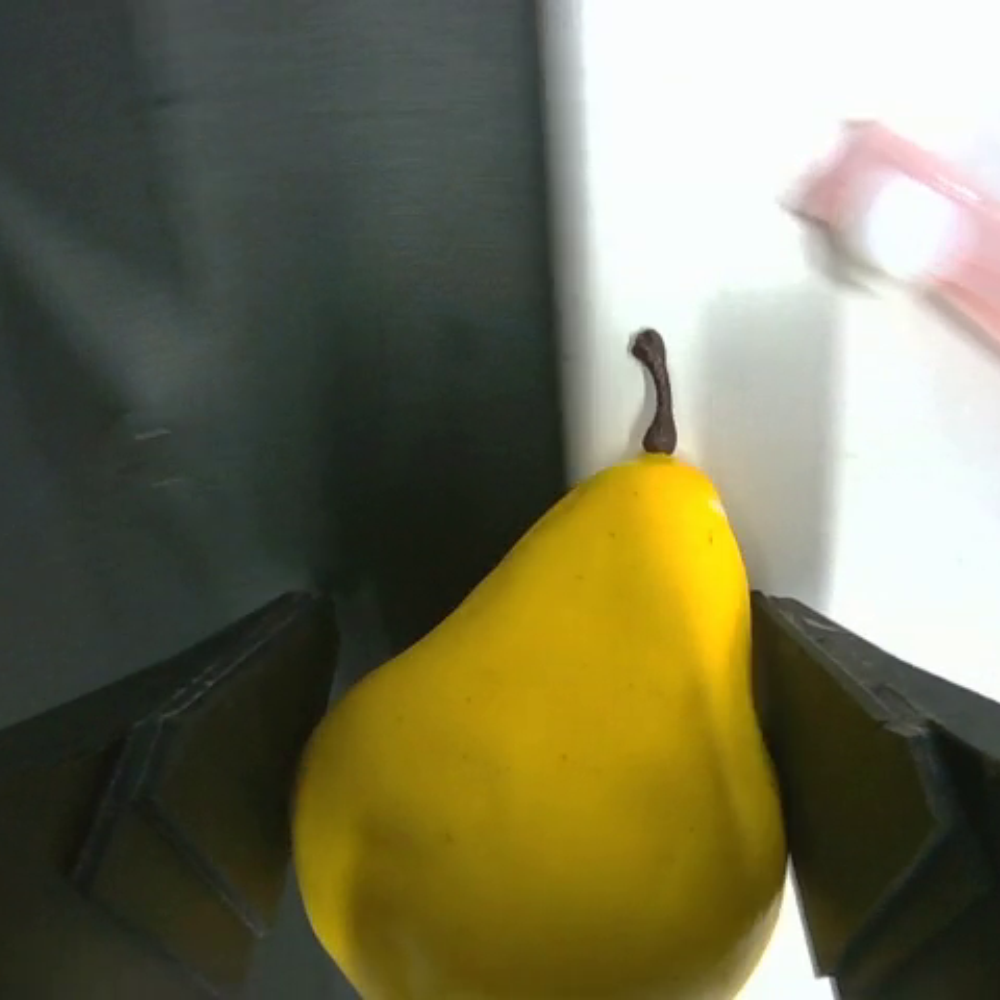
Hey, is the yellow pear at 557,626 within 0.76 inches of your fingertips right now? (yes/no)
No.
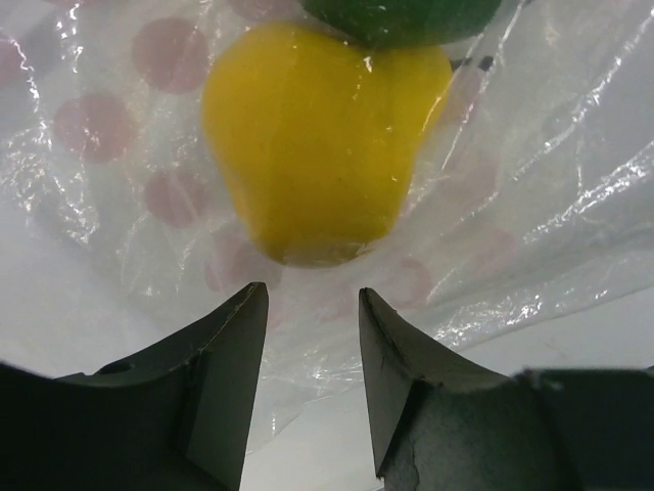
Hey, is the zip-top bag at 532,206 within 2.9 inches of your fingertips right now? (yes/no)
No.
